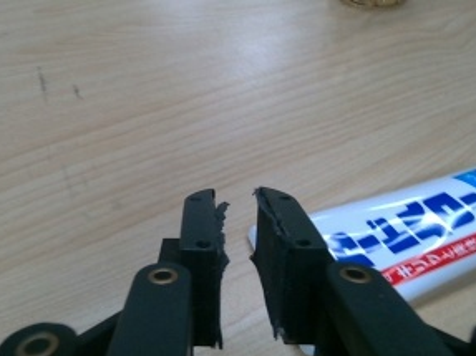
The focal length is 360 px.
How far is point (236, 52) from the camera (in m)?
0.271
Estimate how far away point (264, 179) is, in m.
0.203
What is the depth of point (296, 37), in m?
0.283
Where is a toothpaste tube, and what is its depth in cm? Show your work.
Location: (422, 232)
Edge pixels: (429, 182), (456, 277)
Span in the image = sqrt((456 - 429)^2 + (277 - 182)^2) = 99 px
Real span: about 4.6 cm
Depth = focal length * real span / span in the image = 360 * 4.6 / 99 = 16.7 cm
